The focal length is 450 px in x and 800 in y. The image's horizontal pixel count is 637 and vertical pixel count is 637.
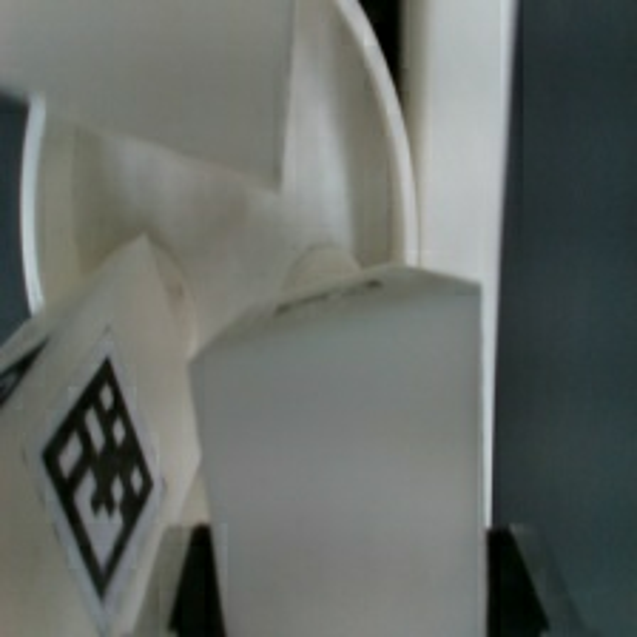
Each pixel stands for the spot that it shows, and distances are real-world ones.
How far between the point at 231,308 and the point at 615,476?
14.8cm

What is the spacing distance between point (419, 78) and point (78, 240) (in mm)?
103

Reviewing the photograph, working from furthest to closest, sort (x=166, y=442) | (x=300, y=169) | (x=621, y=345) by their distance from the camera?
(x=621, y=345) → (x=300, y=169) → (x=166, y=442)

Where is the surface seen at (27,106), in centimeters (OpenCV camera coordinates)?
(-8.7, -3.4, 13.3)

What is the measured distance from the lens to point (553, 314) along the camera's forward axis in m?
0.16

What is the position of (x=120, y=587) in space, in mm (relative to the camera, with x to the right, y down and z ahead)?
(-41, 31, 92)

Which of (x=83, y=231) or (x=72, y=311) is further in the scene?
(x=83, y=231)

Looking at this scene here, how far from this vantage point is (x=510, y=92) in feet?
0.46

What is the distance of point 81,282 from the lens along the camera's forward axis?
12.5cm

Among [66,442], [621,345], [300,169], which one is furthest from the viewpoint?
[621,345]

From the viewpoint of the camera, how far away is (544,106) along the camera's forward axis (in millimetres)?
141

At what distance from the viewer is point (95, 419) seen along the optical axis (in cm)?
9.5

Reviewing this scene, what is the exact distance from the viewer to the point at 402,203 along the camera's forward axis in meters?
0.12

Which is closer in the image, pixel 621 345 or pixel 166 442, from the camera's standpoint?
pixel 166 442

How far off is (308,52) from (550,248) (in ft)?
0.29

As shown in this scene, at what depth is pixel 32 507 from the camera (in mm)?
80

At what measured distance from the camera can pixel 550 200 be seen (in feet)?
0.48

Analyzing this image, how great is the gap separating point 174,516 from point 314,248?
6.1 cm

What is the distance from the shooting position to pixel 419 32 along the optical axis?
0.11m

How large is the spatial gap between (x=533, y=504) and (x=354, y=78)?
11.6 centimetres

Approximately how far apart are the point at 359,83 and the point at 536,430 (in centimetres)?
9.9

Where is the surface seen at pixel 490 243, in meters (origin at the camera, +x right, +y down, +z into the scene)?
(0.044, -0.010, 0.117)
